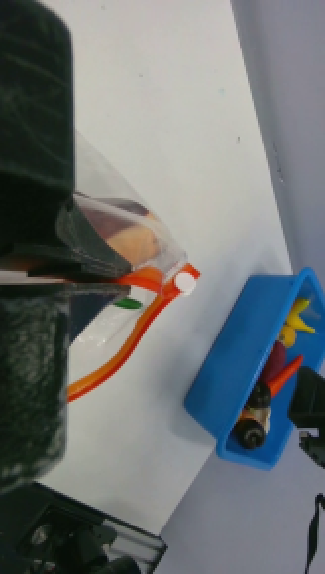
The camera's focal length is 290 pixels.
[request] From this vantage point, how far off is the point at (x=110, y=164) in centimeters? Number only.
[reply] 38.7
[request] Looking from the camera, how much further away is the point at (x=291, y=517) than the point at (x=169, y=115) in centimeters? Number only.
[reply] 17.2
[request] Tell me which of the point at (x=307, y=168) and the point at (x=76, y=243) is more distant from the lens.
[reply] point at (x=307, y=168)
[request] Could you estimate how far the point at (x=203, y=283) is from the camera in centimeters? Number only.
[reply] 56.4
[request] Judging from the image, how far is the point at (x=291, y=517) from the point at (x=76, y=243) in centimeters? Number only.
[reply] 77.2
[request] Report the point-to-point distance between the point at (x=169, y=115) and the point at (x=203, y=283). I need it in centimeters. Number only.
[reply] 29.0
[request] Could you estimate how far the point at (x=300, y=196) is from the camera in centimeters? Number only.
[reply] 66.5
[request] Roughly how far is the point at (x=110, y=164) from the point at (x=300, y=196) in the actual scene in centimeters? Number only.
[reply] 47.9
